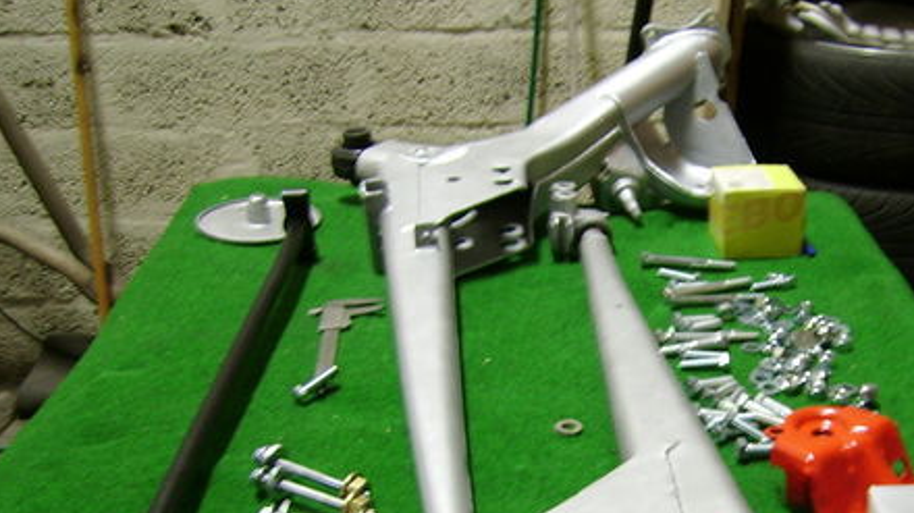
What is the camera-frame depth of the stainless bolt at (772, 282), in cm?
152.1
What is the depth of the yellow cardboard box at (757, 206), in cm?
169.7
